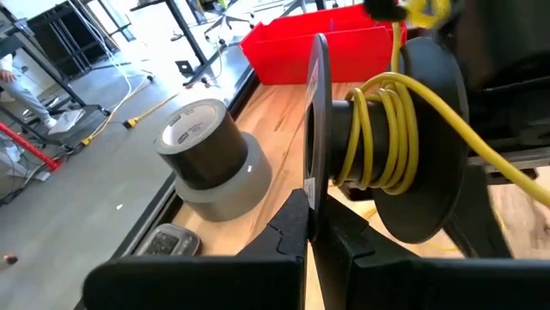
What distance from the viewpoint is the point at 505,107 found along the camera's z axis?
4.74 inches

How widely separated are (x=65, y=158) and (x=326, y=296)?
3.210m

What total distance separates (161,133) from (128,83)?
141.07 inches

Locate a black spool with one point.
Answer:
(439,148)

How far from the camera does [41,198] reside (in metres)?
2.225

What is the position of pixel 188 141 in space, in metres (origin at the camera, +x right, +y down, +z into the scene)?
(-0.107, -0.020, 0.336)

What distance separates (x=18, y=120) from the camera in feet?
8.555

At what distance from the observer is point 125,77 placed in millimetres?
3606

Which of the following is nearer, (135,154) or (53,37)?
(135,154)

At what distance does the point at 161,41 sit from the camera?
3.793 m

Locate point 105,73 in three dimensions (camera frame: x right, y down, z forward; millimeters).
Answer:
(-2468, -1204, 3951)

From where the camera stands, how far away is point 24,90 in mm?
2735

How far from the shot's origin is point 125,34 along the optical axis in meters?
3.757

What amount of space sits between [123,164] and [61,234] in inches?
24.56

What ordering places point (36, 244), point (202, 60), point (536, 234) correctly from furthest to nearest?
point (202, 60) > point (36, 244) > point (536, 234)

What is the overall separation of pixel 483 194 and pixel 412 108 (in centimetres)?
5.9

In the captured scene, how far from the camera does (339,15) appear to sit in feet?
1.714

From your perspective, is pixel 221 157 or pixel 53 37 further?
pixel 53 37
